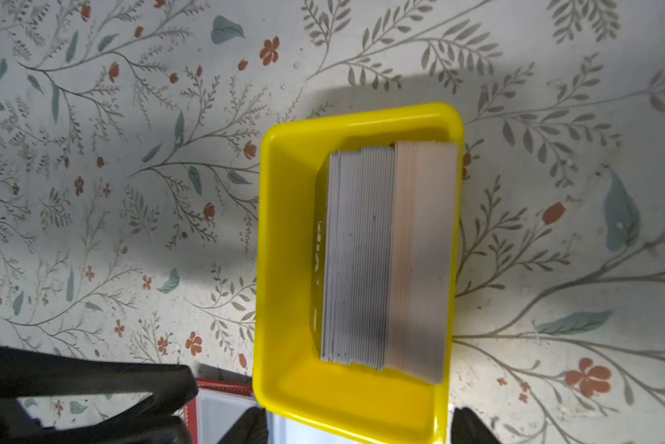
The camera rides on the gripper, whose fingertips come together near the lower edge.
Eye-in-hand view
(1) In the approach direction, what's the distance between the fingertips and the yellow tray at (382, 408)?
Solution: Close to 1.4 inches.
(2) Looking at the image, how far left or right of the fingertips is the yellow tray?
Solution: It comes to 0.3 inches right.
